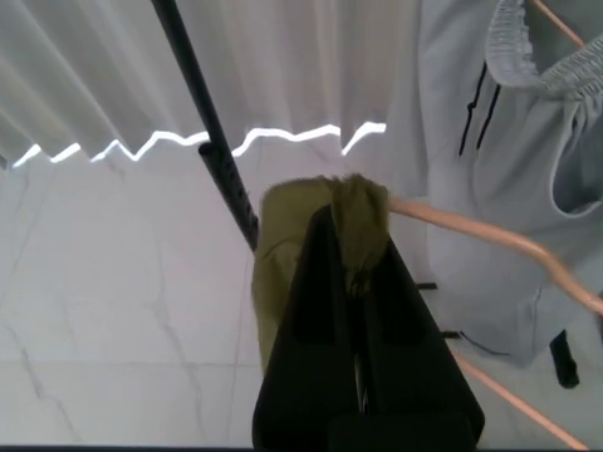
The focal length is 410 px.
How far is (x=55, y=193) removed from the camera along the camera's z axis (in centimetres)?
149.4

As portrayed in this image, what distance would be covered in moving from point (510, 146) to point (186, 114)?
1226 mm

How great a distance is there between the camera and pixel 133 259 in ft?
4.376

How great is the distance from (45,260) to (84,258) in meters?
0.140

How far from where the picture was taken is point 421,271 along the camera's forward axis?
1216 millimetres

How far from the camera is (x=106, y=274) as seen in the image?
4.329 feet

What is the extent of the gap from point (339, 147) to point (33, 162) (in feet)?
3.887

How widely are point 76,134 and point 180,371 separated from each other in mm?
934

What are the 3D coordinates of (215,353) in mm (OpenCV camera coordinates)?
(-245, 365, 1159)

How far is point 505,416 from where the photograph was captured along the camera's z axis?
1000 millimetres

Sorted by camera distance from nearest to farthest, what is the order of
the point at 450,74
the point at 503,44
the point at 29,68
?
the point at 503,44 < the point at 450,74 < the point at 29,68

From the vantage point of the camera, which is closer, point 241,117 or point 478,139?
point 478,139

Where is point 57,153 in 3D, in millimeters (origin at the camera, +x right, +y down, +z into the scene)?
(-946, -280, 1568)

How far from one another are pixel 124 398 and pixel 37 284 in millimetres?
516

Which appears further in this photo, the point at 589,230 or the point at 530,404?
the point at 530,404

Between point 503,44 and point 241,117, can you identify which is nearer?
point 503,44

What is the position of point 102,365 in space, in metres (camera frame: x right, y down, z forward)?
(-0.578, 0.408, 1.174)

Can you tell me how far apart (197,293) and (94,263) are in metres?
0.386

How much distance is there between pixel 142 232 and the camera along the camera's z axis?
138.0cm

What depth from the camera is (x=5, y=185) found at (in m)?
1.534

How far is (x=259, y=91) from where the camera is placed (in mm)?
1381

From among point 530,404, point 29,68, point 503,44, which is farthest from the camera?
point 29,68

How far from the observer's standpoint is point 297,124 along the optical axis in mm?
1493
